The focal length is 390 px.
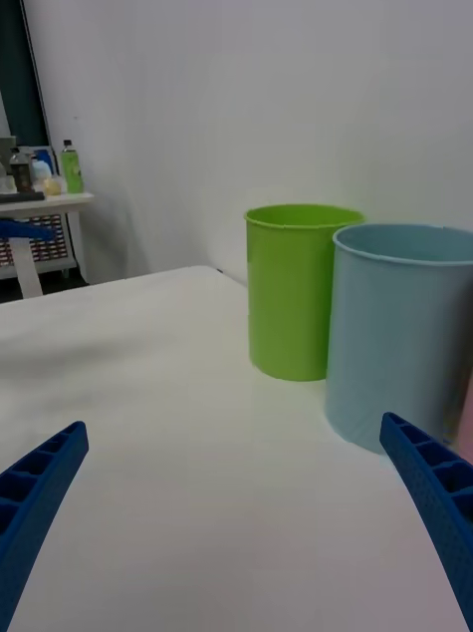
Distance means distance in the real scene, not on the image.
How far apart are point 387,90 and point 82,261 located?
276.2 centimetres

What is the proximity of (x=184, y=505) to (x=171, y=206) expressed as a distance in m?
0.980

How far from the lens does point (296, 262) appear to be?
48.8 cm

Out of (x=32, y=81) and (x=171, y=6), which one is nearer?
(x=171, y=6)

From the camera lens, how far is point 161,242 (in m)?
1.347

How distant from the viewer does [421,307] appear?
0.346 meters

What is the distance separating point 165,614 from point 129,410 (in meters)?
0.258

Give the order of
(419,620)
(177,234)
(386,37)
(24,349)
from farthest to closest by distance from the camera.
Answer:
(177,234) → (24,349) → (386,37) → (419,620)

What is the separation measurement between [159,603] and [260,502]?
0.123 m

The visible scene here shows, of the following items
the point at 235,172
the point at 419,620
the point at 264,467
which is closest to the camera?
the point at 419,620

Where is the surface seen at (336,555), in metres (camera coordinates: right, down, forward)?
(0.084, 0.203, 0.328)

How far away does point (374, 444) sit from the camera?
430mm

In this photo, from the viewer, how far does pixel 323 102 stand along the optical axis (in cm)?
58.4

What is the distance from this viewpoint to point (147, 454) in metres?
0.438

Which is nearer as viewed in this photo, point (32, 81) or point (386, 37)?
point (386, 37)

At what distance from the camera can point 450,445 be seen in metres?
0.429

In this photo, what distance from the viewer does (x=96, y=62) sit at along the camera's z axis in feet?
4.982

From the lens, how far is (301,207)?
23.92 inches

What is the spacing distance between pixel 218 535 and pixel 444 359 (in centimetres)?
26.4

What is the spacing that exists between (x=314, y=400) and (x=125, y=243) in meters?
1.434

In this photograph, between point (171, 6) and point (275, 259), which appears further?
point (171, 6)

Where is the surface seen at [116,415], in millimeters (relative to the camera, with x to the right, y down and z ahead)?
(-155, 128, 501)

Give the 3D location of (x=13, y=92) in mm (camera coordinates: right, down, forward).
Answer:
(-1603, -1608, 2767)
